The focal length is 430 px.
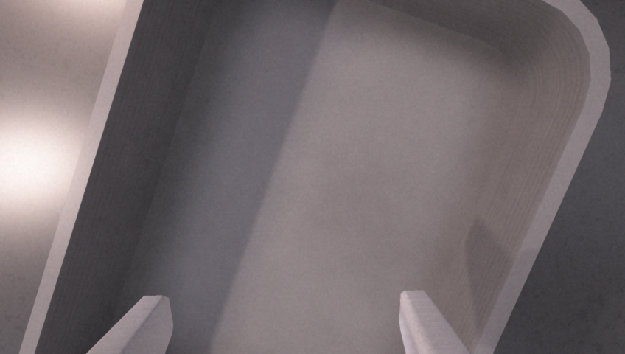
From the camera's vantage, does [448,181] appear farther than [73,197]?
Yes

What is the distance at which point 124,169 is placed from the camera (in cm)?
19.0

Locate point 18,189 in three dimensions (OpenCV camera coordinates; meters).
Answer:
(-0.163, 0.007, 0.241)

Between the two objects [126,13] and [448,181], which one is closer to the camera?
[126,13]

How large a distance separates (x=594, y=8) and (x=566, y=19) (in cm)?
8.0

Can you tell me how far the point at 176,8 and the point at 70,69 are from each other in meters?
0.09

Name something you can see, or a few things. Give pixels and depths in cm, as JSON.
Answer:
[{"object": "bin", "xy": [320, 170], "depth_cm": 22.0}]

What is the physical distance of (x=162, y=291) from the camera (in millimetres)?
235

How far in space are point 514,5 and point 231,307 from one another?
0.626ft

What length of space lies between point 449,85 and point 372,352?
14.1 cm

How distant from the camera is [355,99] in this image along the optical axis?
21.5 cm

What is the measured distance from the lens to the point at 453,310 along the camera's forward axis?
191 mm

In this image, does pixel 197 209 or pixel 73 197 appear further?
pixel 197 209

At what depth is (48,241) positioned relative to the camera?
0.794ft

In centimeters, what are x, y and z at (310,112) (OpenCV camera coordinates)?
(-0.1, -3.2, 21.8)

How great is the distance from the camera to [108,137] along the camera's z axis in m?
0.17

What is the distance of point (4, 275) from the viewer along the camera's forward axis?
0.25m

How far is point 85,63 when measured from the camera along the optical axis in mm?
231
